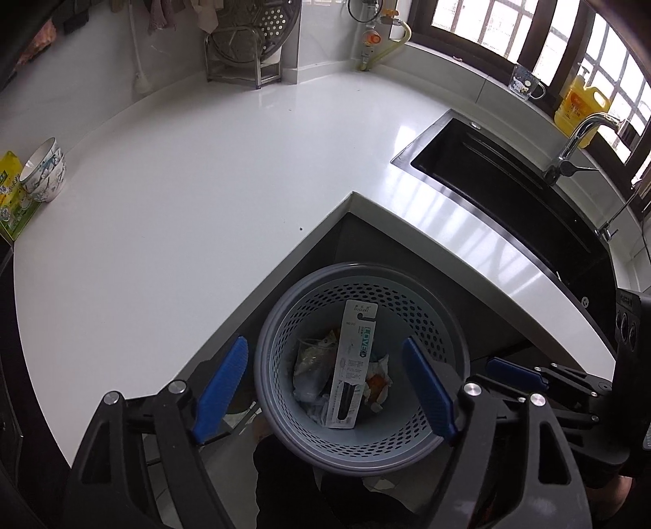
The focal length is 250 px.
What is the true 3D distance from pixel x=488, y=203 to pixel x=467, y=213? 41.8 centimeters
From this vantage point, how far off is pixel x=488, y=203? 59.3 centimeters
From where this photo was taken, how far away is pixel x=210, y=95? 43.4 centimeters
which is nearer, pixel x=459, y=268 or pixel x=125, y=312 Pixel x=125, y=312
In terms of distance from the camera, does pixel x=249, y=437 exceed pixel x=339, y=178? Yes
What is the distance between the camera and pixel x=467, y=213? 30.0 centimeters
How much distance lies between pixel x=125, y=312 and pixel x=459, y=268, point to point? 37.1 centimeters
